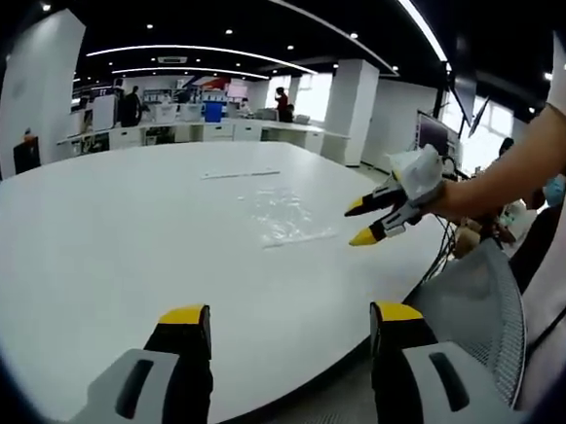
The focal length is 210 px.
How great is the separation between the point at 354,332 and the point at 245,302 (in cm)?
14.4

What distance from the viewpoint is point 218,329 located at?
0.655 feet

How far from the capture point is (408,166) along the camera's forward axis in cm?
24.7

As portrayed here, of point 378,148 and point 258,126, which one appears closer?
point 258,126

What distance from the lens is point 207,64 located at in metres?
5.05

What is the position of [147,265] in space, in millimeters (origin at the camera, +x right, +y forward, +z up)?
(-204, 255, -81)

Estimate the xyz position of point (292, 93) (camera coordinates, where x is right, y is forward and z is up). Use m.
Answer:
(0.278, 5.573, 3.614)

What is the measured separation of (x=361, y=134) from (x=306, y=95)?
2400mm

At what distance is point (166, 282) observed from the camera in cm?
24.0

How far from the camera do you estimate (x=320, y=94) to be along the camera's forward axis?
496.3 centimetres

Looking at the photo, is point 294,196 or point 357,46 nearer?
point 294,196

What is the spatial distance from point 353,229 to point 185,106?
104.99 inches

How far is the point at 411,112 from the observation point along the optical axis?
3.58 metres

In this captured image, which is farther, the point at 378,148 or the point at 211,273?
the point at 378,148

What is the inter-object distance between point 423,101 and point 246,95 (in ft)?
15.57

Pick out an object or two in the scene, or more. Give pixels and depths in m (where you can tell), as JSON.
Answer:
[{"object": "table", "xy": [117, 239], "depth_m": 0.282}, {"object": "outstretched forearm", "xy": [507, 176]}, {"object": "thin strip", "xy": [241, 174], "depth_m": 0.665}]

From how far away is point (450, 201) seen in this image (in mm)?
239

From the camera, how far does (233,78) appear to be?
5416 mm
